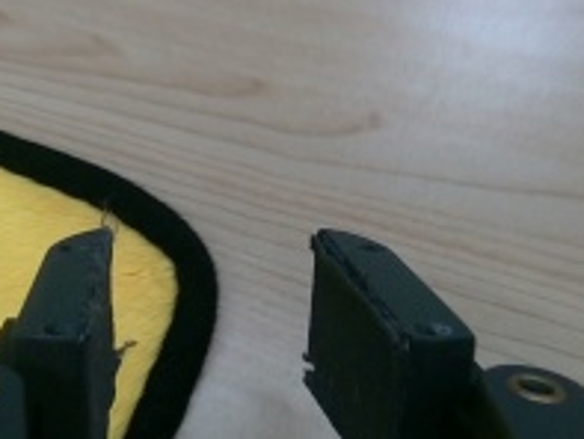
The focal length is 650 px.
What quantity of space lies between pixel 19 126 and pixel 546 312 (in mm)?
141

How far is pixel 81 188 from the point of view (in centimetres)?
16.2

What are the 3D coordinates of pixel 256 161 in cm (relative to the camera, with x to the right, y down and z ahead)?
(-1.0, -1.5, 17.2)

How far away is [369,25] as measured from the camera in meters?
0.202

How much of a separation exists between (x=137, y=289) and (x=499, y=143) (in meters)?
0.101

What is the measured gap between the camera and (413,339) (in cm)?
7.5

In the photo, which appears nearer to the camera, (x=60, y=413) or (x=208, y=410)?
(x=60, y=413)

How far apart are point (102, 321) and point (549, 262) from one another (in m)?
0.119

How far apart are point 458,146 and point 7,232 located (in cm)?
11.9

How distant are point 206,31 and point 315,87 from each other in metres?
0.039

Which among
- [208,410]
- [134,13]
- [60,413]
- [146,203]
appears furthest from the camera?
[134,13]

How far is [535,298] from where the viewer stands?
15.9 centimetres

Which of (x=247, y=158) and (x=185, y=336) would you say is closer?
(x=185, y=336)

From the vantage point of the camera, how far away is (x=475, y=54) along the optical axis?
19.9 centimetres

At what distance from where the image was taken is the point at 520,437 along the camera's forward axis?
0.067m

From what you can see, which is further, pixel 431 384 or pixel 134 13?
pixel 134 13

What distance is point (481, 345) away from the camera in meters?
0.151

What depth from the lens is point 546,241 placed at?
167 mm

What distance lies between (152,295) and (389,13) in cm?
11.5

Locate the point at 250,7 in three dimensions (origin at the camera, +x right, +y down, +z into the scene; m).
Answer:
(-0.014, -0.065, 0.202)

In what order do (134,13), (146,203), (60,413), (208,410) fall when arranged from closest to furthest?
1. (60,413)
2. (208,410)
3. (146,203)
4. (134,13)

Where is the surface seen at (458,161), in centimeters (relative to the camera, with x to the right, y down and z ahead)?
(4.1, -1.5, 17.7)

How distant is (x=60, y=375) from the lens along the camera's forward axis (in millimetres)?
69
